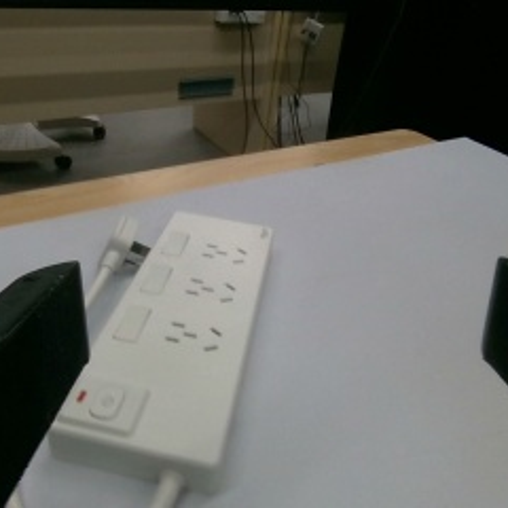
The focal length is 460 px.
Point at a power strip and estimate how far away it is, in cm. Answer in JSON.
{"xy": [142, 420], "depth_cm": 22.5}
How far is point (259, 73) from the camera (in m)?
1.617
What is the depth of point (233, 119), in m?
1.843
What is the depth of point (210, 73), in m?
1.529
